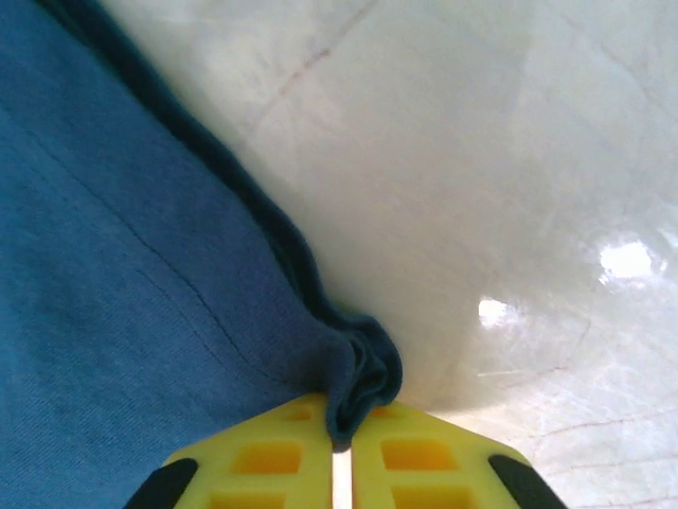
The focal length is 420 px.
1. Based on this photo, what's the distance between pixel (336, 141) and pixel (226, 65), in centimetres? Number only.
2.1
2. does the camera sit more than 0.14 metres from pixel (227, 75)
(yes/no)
No
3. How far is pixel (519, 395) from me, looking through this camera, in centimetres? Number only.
8.5
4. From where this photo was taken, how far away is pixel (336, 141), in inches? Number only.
2.7
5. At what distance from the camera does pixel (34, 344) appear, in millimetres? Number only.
92
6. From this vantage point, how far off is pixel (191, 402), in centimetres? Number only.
9.4
